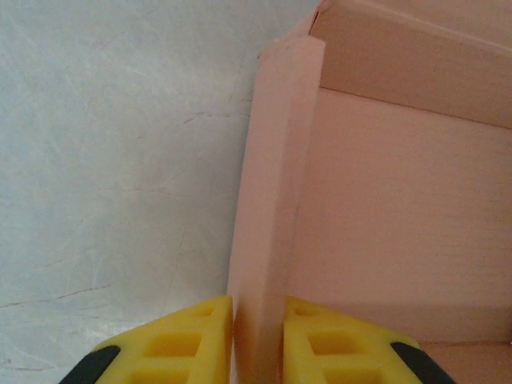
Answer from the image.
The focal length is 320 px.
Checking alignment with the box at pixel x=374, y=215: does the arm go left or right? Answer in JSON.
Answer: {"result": "right"}
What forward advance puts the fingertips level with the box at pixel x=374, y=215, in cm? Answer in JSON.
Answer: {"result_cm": 4.0}
